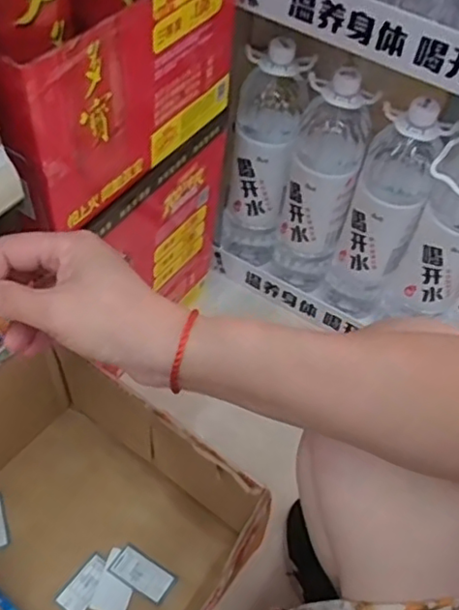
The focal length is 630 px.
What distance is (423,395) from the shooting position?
0.33 meters

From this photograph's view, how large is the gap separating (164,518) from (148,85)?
426 mm

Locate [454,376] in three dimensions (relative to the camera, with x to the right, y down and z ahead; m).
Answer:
(0.116, 0.040, 0.328)

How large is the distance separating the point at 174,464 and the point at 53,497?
0.14 metres

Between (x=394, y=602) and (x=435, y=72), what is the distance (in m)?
0.50

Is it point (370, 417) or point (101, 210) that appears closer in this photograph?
point (370, 417)

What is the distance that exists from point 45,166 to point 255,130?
1.218 feet

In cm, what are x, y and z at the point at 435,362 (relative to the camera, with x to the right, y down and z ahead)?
(10.7, 3.3, 33.1)

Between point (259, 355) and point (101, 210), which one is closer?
point (259, 355)

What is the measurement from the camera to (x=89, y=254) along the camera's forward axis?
0.33 metres

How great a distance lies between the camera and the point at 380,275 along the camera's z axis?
2.927 ft

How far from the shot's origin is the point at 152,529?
2.079 ft

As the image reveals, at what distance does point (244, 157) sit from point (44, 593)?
58.6 cm

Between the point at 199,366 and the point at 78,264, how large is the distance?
3.28 inches

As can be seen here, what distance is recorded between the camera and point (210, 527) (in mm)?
638

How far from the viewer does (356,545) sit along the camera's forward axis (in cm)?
40.7

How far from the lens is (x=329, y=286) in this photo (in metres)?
0.97

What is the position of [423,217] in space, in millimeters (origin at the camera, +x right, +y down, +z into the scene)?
(235, -98, 798)

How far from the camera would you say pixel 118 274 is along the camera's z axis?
0.33m

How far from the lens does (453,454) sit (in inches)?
13.24
